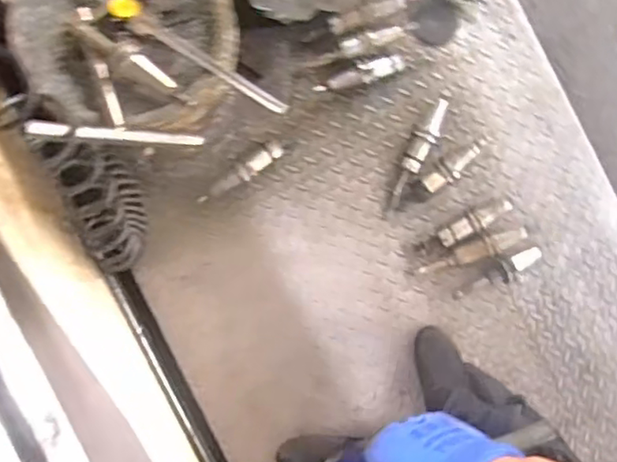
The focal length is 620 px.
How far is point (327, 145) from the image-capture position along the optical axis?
4.147ft

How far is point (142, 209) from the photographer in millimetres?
1241

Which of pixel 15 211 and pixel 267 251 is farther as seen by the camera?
pixel 267 251

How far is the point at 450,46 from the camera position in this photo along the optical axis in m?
1.27

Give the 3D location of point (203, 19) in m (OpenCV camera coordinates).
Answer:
(-0.151, -0.311, 0.934)

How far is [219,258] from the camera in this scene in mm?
1241

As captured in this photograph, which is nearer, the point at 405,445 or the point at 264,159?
the point at 405,445

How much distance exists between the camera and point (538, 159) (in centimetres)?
124.2

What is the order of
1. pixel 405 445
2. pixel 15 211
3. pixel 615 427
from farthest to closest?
pixel 615 427 > pixel 15 211 > pixel 405 445

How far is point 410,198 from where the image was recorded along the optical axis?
123.7cm

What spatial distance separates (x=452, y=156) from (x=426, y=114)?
10.6 centimetres

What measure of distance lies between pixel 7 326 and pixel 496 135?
94.2 cm

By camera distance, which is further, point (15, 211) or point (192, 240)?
point (192, 240)

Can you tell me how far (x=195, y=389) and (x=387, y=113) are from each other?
669 millimetres

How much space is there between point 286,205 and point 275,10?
1.299ft

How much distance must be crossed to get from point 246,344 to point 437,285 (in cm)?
40.1

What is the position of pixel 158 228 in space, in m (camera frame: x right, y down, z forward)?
(-0.288, -0.005, 1.244)

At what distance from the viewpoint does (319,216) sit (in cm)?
126.0

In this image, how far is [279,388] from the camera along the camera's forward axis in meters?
1.24

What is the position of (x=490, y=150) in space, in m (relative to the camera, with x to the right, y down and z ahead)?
(0.377, -0.167, 1.251)

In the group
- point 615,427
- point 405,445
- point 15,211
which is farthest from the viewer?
point 615,427

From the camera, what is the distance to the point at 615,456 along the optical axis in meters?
1.22

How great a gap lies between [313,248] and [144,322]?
351 mm
